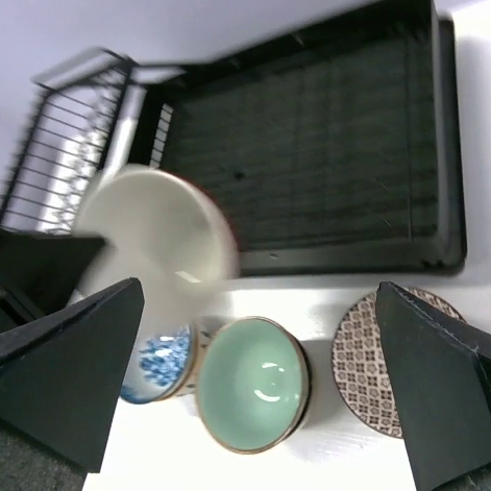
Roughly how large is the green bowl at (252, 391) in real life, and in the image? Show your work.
Actual span ≈ 11.8 cm
Opposite edges: (232, 451), (274, 323)
Span in pixels = √((274 − 232)² + (451 − 323)²) = 135 px
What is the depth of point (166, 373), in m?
0.491
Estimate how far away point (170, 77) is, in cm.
58.8
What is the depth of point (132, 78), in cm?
53.5
